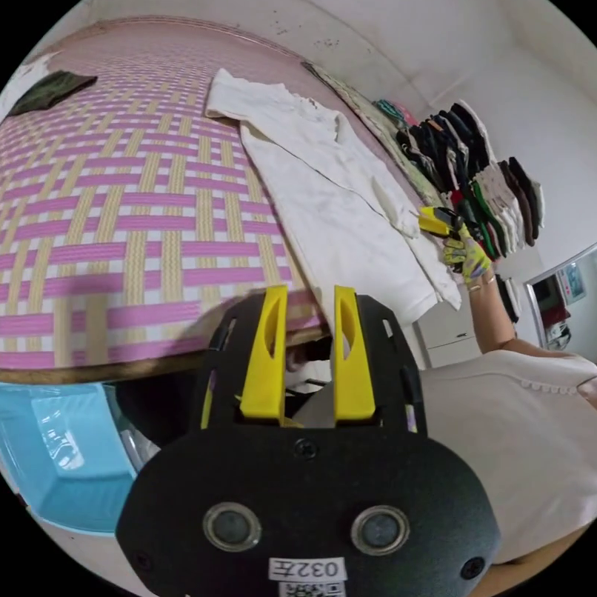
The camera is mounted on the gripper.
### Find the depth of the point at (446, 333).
approx. 1435 millimetres

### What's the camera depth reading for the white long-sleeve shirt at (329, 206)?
approx. 266 millimetres

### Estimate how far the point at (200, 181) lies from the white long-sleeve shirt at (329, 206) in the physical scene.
approx. 169 millimetres

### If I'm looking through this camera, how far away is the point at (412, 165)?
approx. 732 millimetres

